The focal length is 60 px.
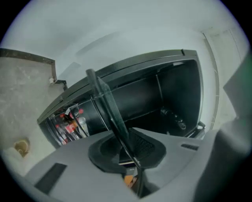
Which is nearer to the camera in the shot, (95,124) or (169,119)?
(169,119)

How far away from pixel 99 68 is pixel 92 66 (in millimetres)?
85

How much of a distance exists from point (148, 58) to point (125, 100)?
341mm

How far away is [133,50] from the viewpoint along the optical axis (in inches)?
17.08

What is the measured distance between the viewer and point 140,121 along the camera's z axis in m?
0.427

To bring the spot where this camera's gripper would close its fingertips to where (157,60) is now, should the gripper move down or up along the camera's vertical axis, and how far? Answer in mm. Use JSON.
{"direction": "up", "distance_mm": 158}

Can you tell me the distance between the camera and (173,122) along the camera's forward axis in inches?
10.40

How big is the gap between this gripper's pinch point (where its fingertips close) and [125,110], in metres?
0.354

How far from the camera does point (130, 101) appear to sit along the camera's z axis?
0.446 meters

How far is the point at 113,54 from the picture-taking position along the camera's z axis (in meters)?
0.442

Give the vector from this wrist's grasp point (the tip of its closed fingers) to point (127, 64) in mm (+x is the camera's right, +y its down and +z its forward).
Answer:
(-5, -138, 19)

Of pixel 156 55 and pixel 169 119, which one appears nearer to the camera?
pixel 156 55

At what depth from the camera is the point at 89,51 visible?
1.400 ft

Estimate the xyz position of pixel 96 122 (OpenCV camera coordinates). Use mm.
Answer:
(-262, 194, 475)

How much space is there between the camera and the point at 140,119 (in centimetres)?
44.3

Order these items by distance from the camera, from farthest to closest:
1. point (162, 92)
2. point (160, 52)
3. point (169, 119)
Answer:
point (162, 92)
point (169, 119)
point (160, 52)

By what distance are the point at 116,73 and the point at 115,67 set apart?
0.53 inches

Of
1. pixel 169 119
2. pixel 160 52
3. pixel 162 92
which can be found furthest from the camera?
pixel 162 92

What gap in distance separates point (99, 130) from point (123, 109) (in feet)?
0.958

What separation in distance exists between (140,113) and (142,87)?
0.680 ft

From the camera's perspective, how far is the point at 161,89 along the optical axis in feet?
1.384

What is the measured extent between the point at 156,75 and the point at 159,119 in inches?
12.66

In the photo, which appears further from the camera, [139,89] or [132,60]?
[139,89]

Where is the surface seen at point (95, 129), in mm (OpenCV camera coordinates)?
(-288, 271, 484)

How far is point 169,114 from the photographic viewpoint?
312 mm

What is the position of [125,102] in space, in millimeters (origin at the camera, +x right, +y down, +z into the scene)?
(-2, 15, 448)

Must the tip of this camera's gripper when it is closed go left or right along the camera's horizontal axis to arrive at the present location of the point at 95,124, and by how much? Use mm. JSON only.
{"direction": "left", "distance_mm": 282}
